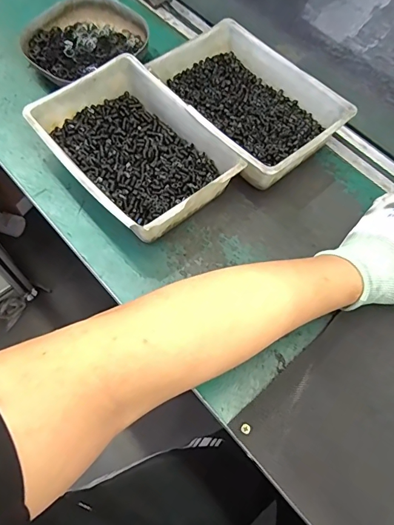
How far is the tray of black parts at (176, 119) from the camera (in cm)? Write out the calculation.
Endpoints: (67, 85), (199, 209)
True size ≈ 19.5 cm
Apparent size = sqrt((199 - 67)^2 + (209 - 85)^2) = 181 px
Focal length ≈ 400 px
Distance from the camera = focal length * true size / apparent size = 400 * 19.5 / 181 = 43.1 cm
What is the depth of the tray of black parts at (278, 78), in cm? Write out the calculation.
Endpoints: (202, 34), (310, 157)
True size ≈ 18.9 cm
Apparent size = sqrt((310 - 202)^2 + (157 - 34)^2) = 164 px
Distance from the camera = focal length * true size / apparent size = 400 * 18.9 / 164 = 46.1 cm
